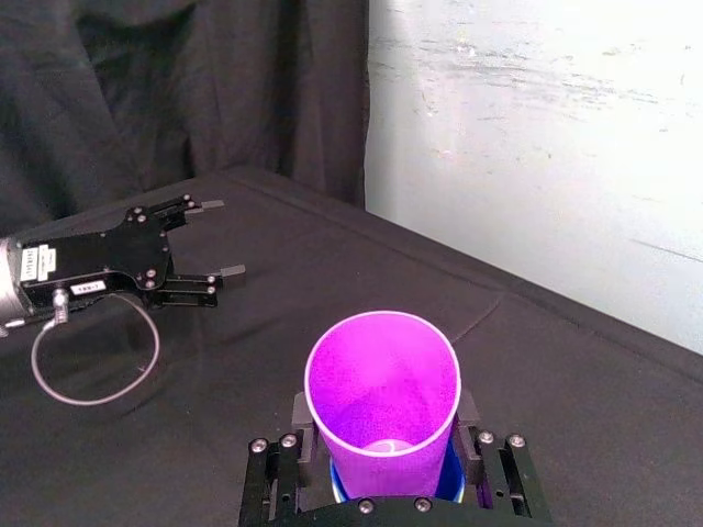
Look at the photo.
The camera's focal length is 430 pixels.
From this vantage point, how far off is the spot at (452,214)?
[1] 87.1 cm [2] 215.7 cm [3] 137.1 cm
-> [1]
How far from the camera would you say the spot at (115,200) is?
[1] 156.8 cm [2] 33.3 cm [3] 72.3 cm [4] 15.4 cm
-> [3]
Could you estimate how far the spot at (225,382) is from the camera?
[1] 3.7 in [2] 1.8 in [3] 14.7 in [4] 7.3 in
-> [3]
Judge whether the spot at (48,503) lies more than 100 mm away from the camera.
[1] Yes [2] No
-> [1]
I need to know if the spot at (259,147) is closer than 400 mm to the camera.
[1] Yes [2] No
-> [2]
